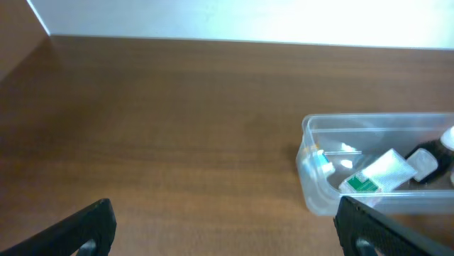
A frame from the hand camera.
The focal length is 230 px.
Query: Distance, please: fingertips to the dark bottle.
Result: 404 mm
